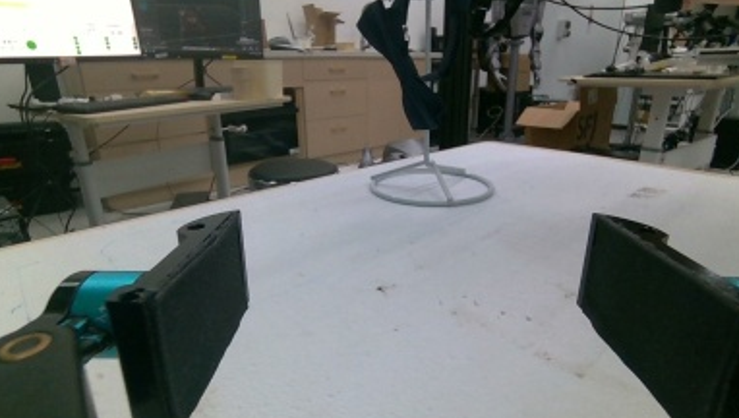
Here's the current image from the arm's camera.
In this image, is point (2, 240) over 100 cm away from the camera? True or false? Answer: true
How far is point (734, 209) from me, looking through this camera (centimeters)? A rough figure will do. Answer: about 40 cm
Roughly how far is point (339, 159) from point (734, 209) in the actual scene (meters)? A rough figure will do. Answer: about 2.94 m
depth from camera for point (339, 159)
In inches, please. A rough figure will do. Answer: about 128 in
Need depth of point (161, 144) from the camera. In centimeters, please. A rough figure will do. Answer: about 246 cm
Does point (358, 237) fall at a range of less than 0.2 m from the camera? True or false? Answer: false
